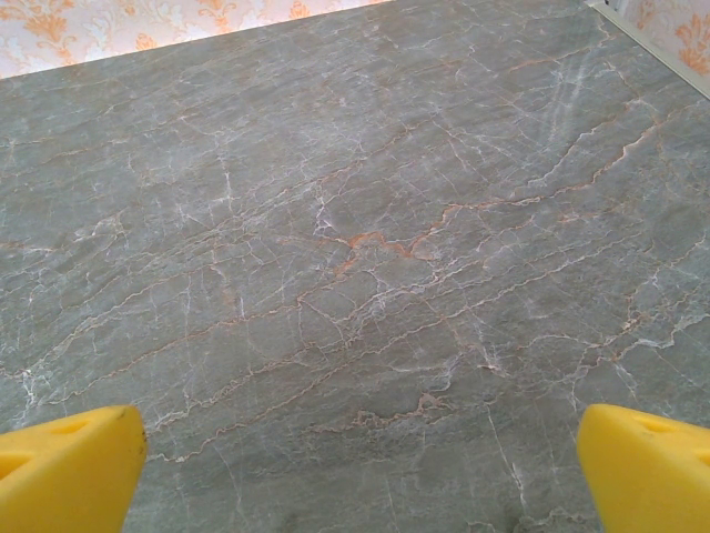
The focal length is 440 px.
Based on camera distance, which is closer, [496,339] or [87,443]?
[87,443]

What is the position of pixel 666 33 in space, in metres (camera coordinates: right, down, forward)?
(0.257, -0.192, 0.360)

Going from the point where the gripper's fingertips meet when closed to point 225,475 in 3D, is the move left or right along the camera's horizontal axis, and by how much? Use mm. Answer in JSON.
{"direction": "left", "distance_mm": 47}

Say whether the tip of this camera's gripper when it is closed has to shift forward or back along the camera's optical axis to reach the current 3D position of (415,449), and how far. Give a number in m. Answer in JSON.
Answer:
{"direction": "forward", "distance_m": 0.054}

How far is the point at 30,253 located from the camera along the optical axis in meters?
0.228

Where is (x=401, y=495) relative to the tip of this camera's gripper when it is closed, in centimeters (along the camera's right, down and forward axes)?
(1.3, 4.0, 4.6)

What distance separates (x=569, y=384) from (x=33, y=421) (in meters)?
0.205

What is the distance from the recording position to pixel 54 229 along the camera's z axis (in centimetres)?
23.8

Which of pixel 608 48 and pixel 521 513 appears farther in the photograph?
pixel 608 48

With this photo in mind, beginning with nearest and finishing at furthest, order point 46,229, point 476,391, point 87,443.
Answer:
point 87,443 < point 476,391 < point 46,229

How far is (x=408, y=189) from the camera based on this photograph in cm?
22.5

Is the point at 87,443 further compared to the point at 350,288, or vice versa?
the point at 350,288

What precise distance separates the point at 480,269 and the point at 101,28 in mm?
393

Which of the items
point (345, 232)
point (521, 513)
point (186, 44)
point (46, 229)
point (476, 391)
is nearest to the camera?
point (521, 513)

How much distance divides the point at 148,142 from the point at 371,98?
0.485 feet

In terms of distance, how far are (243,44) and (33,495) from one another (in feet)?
1.183

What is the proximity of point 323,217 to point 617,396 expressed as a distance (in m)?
0.147

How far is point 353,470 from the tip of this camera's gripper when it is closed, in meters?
0.063

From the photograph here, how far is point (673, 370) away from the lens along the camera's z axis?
0.154m

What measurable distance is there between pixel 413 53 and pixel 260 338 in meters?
0.238

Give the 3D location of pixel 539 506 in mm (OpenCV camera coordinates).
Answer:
(56, 75, 133)

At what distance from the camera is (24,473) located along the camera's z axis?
65 millimetres

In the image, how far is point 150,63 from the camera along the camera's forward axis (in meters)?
0.350

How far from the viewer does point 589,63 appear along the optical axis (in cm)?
27.9

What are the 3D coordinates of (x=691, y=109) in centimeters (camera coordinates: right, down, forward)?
(18.5, -8.6, 24.0)

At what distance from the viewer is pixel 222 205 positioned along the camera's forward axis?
234 mm

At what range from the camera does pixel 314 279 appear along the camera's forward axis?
0.197 m
